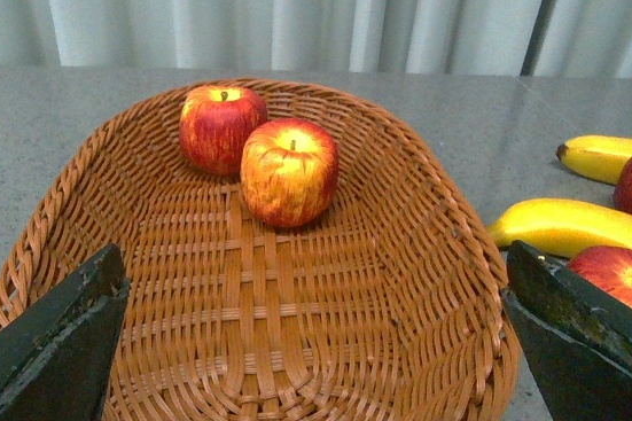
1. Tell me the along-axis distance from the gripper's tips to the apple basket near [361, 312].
0.102 m ahead.
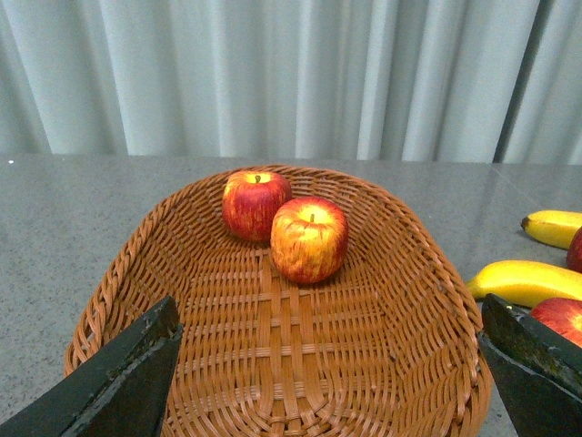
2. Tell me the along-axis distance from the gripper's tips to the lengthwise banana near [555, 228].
0.262 m ahead.
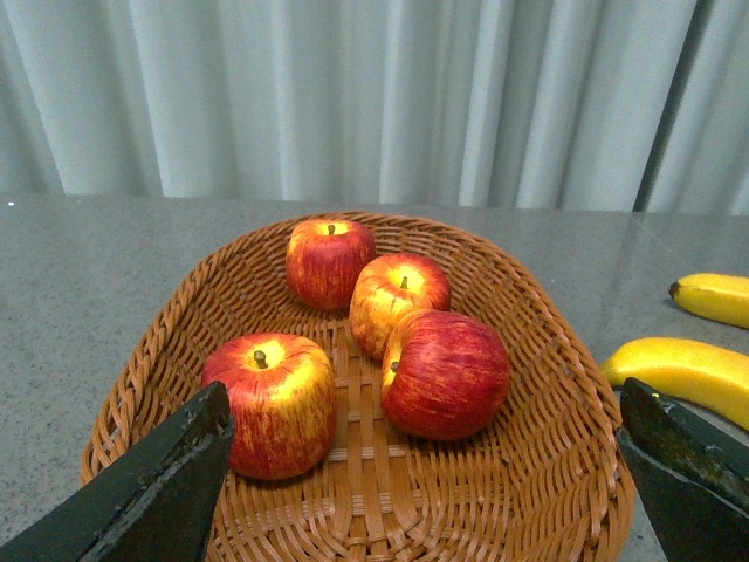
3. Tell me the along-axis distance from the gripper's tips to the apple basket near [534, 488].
0.068 m ahead.
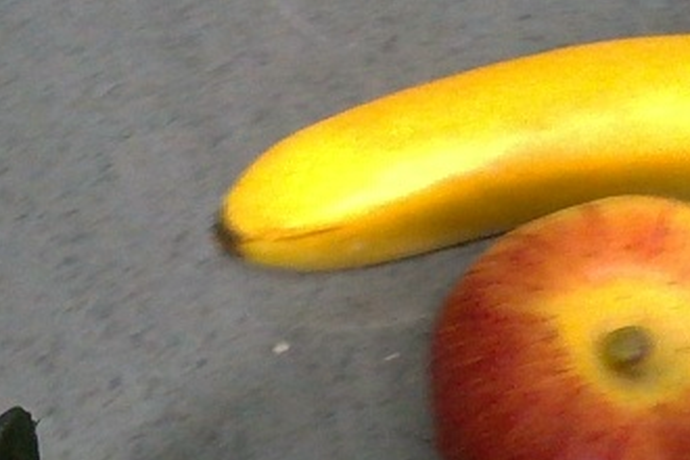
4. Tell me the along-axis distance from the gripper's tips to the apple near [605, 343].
0.029 m ahead.
